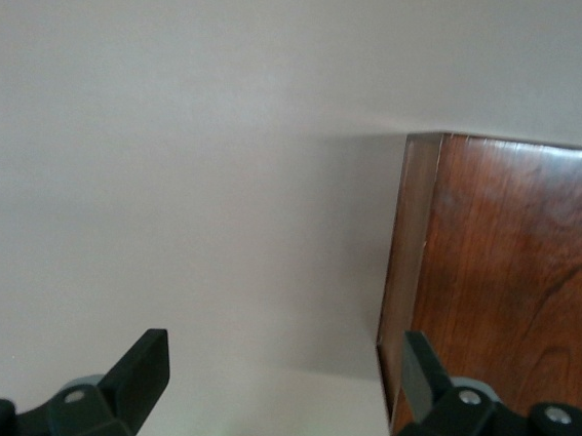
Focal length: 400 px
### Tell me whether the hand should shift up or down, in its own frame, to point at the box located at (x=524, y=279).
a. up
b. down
b.

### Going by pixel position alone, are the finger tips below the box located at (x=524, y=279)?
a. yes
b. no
a.

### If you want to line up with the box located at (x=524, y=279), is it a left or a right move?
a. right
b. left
a.

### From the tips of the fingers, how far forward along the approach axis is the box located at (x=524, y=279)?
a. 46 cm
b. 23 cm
b.

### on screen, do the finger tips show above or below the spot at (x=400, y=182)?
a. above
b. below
b.

